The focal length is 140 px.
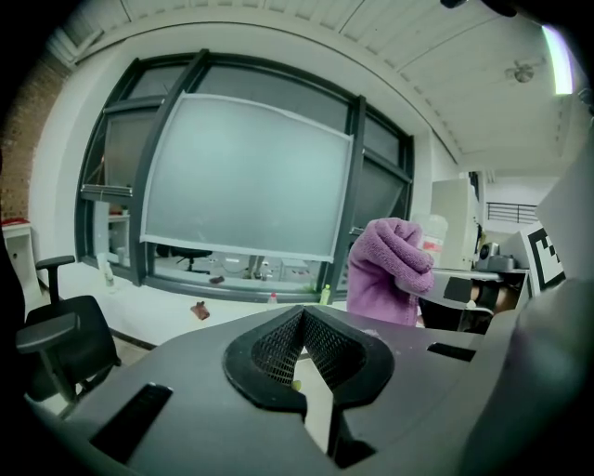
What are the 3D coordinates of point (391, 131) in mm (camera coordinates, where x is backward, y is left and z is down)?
(-1344, -1169, -1353)

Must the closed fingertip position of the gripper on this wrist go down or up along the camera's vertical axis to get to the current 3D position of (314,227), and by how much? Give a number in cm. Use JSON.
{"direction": "up", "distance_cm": 14.2}

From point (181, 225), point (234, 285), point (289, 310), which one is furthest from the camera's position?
point (234, 285)

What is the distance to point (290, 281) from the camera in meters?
1.321

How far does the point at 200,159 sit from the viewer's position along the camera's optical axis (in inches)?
33.38

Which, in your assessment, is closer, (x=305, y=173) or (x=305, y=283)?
(x=305, y=173)

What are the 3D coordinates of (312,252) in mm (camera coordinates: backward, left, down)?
(-1236, -115, 132)

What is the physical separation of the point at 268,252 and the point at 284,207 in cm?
38.3

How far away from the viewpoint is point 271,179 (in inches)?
40.80

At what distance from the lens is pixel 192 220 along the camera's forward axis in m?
0.905

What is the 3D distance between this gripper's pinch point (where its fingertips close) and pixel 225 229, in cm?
105.6

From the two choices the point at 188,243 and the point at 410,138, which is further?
the point at 410,138

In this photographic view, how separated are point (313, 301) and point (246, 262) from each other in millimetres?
693

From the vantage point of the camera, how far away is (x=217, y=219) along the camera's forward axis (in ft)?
3.158

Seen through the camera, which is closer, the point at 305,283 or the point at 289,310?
the point at 289,310

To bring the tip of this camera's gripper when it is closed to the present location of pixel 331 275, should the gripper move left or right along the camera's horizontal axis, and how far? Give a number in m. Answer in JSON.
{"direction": "right", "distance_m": 0.277}

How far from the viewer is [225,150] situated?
0.895 meters

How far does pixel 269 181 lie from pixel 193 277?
1042 millimetres

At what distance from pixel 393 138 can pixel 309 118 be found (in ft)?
3.907

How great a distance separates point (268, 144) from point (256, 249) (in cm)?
84.8

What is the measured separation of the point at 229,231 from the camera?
100.2 cm

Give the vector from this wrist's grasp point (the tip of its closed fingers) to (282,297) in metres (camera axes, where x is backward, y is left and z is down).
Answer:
(-0.991, 0.147, 0.446)

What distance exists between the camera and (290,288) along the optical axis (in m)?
1.251

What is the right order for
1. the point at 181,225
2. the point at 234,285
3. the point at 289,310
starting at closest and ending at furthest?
the point at 289,310
the point at 181,225
the point at 234,285

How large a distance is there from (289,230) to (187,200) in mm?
833

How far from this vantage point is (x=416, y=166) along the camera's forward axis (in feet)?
4.457

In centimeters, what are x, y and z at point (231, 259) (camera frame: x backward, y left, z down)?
(-116.1, 59.9, 19.7)
